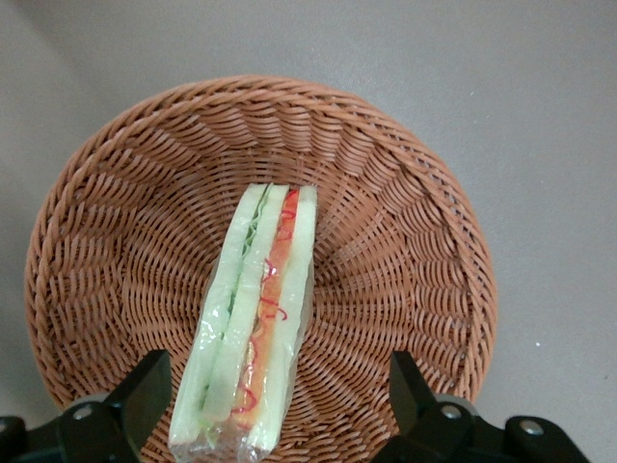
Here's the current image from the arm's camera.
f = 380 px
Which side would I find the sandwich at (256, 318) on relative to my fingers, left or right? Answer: Left.
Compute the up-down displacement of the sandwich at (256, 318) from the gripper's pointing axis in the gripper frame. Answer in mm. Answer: Offset is 8mm up.
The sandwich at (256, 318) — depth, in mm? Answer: About 186mm from the camera.
